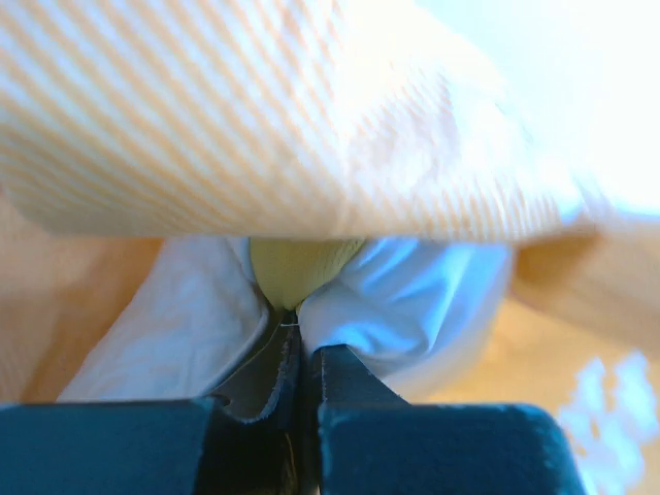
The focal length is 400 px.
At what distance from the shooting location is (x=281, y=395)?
7.5cm

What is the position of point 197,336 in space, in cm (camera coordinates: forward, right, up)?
(11.6, -4.0, -2.5)

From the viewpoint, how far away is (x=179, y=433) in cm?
3.2

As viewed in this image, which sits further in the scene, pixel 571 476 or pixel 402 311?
pixel 402 311

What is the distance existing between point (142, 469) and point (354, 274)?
8.5cm

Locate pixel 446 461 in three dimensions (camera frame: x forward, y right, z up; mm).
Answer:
(31, 8, -16)

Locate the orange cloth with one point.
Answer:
(259,114)

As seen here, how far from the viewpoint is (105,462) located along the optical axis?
31mm

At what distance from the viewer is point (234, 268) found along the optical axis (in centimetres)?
11.8

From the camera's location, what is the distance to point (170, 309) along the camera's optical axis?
120 mm

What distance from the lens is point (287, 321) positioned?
0.117 metres

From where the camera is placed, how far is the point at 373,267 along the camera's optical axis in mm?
111

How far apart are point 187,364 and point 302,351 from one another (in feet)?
0.112

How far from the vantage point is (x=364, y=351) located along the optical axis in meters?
0.106

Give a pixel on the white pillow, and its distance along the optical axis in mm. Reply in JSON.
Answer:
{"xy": [413, 299], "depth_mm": 113}

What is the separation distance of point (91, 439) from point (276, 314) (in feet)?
0.281

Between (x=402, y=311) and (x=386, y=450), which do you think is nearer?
(x=386, y=450)

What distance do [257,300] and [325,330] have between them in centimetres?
2.4
